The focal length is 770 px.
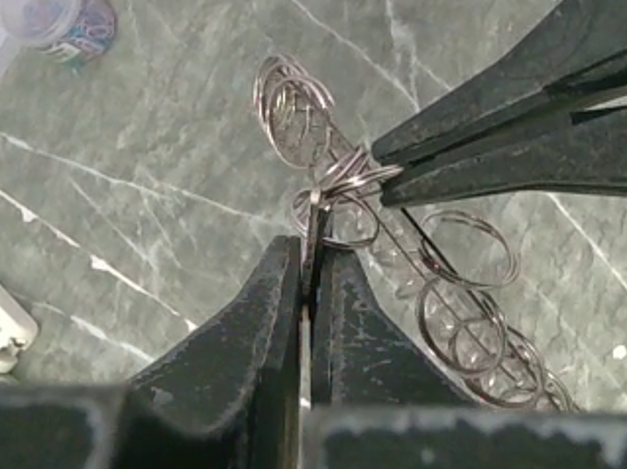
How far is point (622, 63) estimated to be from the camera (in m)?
0.107

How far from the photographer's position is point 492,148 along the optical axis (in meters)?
0.130

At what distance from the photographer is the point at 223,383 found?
0.082 meters

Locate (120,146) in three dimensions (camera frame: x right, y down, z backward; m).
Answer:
(-0.135, -0.063, -0.547)

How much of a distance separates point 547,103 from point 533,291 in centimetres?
33.4

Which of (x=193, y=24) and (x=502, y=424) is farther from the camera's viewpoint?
(x=193, y=24)

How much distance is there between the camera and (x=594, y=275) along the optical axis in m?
0.428

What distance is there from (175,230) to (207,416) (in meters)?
0.457

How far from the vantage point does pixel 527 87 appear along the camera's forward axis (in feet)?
0.385

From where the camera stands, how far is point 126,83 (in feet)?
1.821

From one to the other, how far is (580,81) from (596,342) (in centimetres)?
34.0

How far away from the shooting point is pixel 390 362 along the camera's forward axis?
0.088 m

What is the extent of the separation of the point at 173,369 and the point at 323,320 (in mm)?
23

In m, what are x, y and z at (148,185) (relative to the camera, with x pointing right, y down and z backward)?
(-0.113, -0.035, -0.534)

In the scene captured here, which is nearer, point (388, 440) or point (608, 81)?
point (388, 440)

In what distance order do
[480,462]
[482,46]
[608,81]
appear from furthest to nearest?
[482,46]
[608,81]
[480,462]

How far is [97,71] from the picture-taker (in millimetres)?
565

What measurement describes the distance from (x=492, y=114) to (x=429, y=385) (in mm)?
59

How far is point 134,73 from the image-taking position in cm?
55.4

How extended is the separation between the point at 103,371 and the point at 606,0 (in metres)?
0.468

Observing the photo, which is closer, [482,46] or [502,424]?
[502,424]

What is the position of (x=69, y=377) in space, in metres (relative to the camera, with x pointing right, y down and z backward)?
(-0.161, 0.094, -0.527)

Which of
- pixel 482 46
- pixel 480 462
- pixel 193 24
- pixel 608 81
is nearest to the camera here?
pixel 480 462
